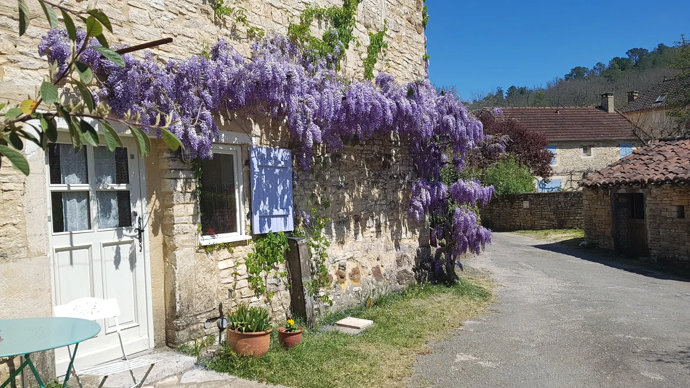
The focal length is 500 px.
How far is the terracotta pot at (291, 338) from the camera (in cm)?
496.9
